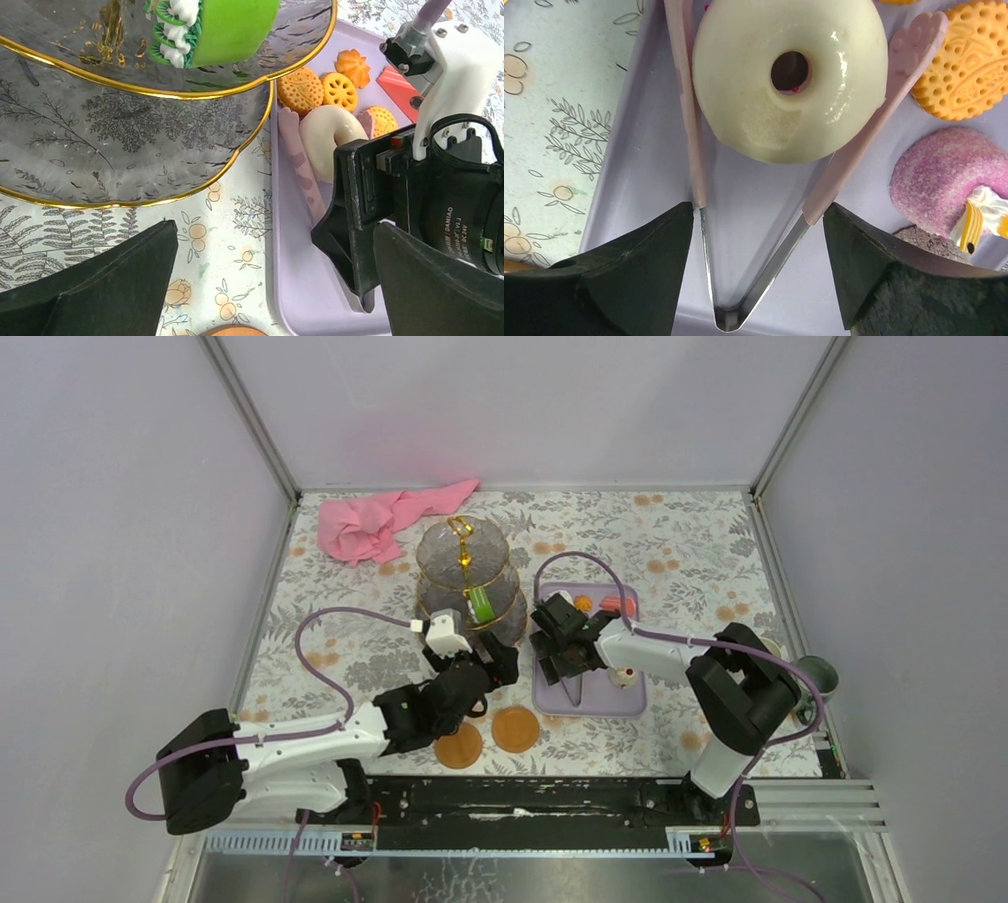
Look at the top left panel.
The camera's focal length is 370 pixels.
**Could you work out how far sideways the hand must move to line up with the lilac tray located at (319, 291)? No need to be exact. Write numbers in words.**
Right three centimetres.

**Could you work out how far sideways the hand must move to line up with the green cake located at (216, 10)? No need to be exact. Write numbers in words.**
Left two centimetres.

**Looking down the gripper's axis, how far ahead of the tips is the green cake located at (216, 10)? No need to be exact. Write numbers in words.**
Five centimetres.

